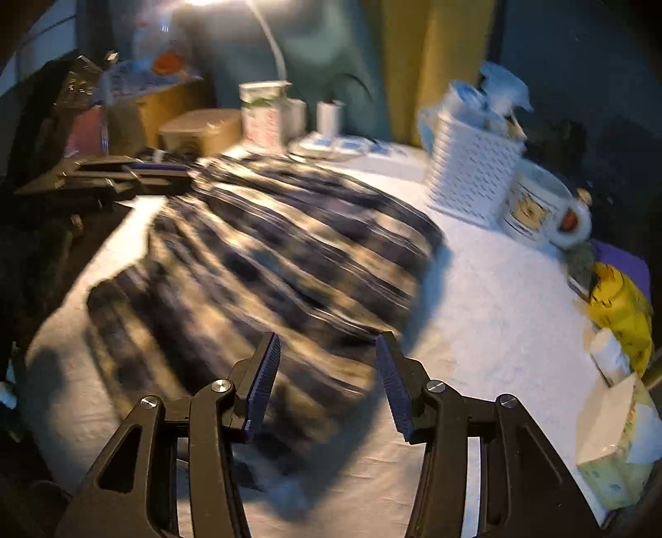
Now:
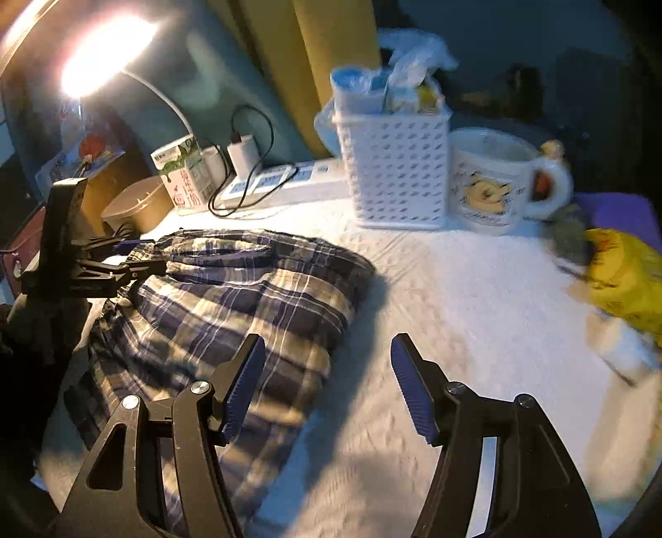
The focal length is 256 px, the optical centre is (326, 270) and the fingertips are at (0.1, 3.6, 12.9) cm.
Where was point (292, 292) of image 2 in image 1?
[393, 233]
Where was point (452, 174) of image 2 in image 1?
[510, 189]
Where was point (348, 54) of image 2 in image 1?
[456, 67]
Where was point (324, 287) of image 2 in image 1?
[416, 237]
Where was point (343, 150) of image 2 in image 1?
[439, 143]
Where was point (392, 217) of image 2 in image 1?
[458, 208]
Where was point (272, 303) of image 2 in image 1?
[376, 236]
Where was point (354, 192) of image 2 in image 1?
[437, 179]
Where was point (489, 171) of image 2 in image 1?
[537, 197]
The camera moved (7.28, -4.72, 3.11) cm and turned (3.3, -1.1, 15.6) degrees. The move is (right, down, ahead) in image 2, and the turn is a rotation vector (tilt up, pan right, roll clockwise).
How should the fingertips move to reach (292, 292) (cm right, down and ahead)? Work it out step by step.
Match in image 1: (393, 233)
Lens distortion: small
With the camera's turn undone = (393, 233) rotated by (-3.3, 1.1, -15.6) degrees = (387, 230)
Disparity in x = 387 − 292 = 95 px
Pixels from centre = 387 − 326 = 61 px
Depth = (focal length × move right − pixels from centre × move ahead) / disparity = (256 × 7.28 − 61 × 3.11) / 95 = (1863.68 − 189.71) / 95 = 1673.97 / 95 = 17.6 cm
Right of the camera = (x − centre x) × depth / focal length = (292 − 326) × 17.6 / 256 = -2.3 cm
Down from the camera = (y − centre y) × depth / focal length = (292 − 270) × 17.6 / 256 = 1.5 cm
Offset = (right, down, depth) − fingertips = (-2.3, 1.5, 17.6) − (0.1, 3.6, 12.9) = (-2.4, -2.1, 4.7) cm
Between the fingers? no
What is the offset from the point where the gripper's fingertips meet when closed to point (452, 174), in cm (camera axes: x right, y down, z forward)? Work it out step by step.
Match in image 1: (510, 189)
Lens distortion: too large to triangulate
Depth ≈ 20.2 cm
Right of the camera ≈ 11.5 cm
Down from the camera ≈ -8.8 cm
Offset = (right, down, depth) − fingertips = (11.5, -8.8, 20.2) − (0.1, 3.6, 12.9) = (11.4, -12.4, 7.3) cm
Between the fingers? no
